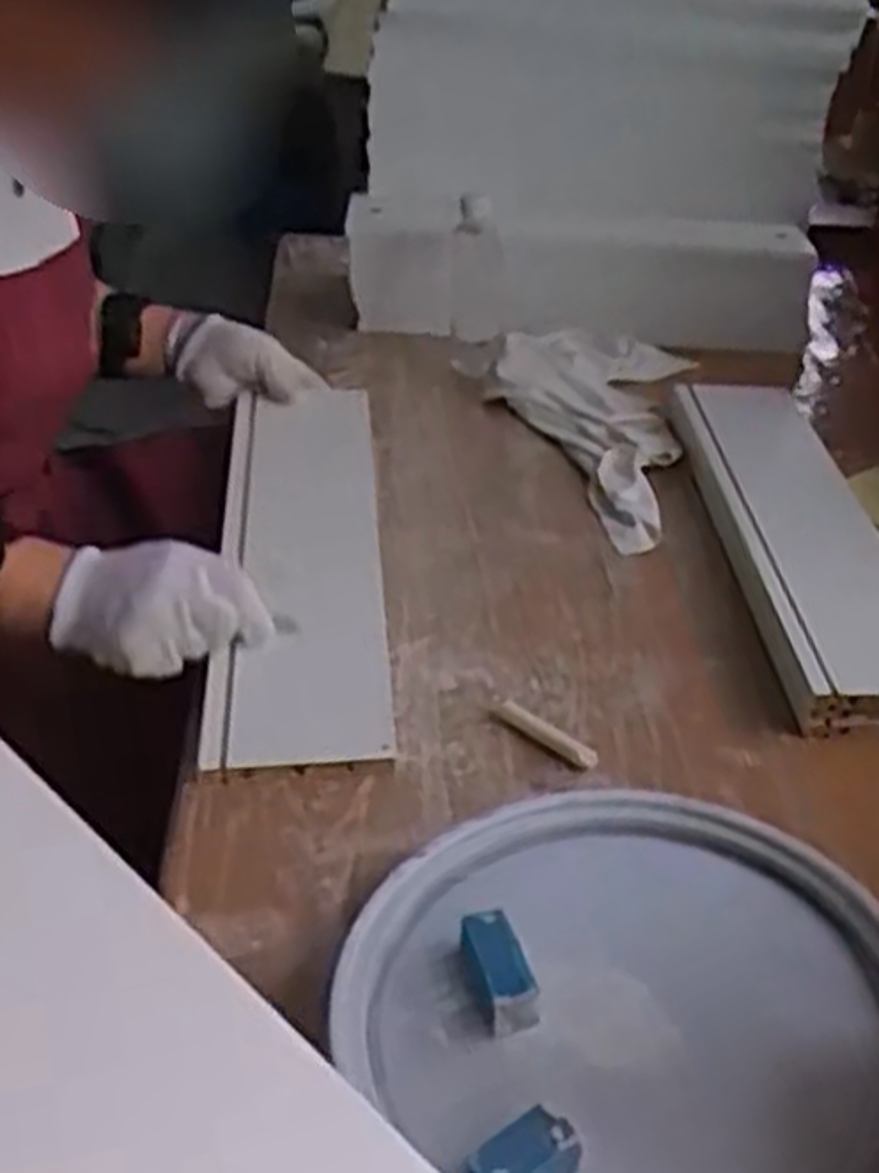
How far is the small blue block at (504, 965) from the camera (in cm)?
61.2
